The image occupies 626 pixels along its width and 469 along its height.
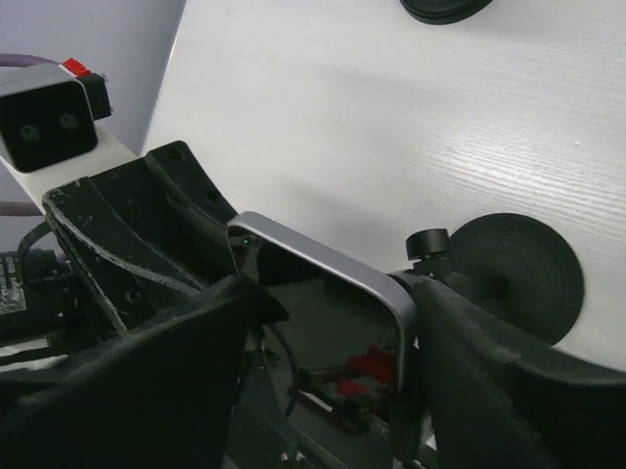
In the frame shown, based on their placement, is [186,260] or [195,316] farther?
[186,260]

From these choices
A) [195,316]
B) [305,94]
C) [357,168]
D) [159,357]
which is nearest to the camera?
[159,357]

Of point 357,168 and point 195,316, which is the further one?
point 357,168

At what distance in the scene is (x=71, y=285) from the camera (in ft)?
0.904

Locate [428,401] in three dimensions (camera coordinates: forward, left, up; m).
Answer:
(0.129, -0.036, -0.052)

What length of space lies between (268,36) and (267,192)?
188mm

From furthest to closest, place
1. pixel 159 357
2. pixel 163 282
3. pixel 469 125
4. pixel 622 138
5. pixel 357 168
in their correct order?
pixel 357 168, pixel 469 125, pixel 622 138, pixel 163 282, pixel 159 357

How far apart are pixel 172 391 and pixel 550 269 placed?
0.301 meters

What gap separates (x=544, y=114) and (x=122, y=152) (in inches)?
11.85

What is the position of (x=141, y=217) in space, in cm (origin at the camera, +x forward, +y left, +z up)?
(22.3, 8.8, 0.9)

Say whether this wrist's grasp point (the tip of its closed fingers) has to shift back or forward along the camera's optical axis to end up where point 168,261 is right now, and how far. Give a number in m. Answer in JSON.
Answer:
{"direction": "forward", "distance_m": 0.039}

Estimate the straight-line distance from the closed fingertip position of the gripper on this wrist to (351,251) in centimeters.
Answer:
27.1

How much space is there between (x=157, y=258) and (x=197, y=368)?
0.105 metres

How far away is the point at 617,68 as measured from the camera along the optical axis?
289mm

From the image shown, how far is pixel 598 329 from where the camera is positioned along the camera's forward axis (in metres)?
0.290

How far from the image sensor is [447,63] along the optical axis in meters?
0.367

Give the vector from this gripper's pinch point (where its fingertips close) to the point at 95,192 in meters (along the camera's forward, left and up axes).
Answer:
(0.057, 0.110, 0.037)

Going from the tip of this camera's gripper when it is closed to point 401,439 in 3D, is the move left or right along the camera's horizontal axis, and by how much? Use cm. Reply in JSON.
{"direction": "right", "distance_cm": 2.3}

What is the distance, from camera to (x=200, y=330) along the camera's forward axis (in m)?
0.098

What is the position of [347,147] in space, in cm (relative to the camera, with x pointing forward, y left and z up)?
(42.7, -3.6, 8.9)

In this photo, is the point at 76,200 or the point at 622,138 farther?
the point at 622,138

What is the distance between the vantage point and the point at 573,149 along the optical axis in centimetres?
30.5

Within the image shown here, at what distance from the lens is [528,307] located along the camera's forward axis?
31.2 cm

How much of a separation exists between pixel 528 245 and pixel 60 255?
0.329 meters

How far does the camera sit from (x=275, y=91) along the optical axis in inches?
19.34

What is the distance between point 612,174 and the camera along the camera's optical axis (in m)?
0.288

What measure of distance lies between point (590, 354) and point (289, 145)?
1.137 feet
